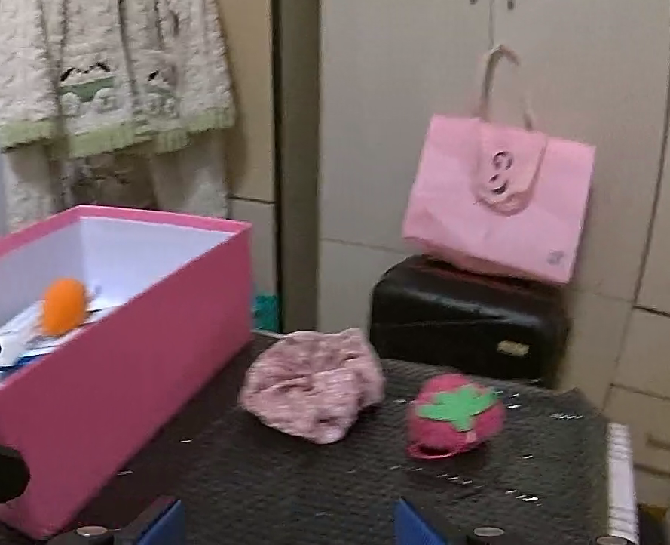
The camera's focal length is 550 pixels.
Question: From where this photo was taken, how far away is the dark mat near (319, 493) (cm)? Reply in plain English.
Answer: Roughly 33.2cm from the viewpoint.

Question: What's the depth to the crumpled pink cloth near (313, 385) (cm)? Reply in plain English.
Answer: It's 39.0cm away.

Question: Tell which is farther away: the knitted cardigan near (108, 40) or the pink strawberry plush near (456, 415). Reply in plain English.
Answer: The knitted cardigan.

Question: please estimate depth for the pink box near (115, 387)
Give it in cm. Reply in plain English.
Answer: Roughly 32.1cm.

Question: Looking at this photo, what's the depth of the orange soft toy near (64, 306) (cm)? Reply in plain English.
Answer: 41.7cm.

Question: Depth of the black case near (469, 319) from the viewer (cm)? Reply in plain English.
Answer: Its depth is about 95.5cm.

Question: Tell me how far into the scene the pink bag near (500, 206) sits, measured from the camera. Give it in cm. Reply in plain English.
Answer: The depth is 97.3cm.

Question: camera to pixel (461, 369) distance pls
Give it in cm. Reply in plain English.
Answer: Roughly 98.0cm from the viewpoint.

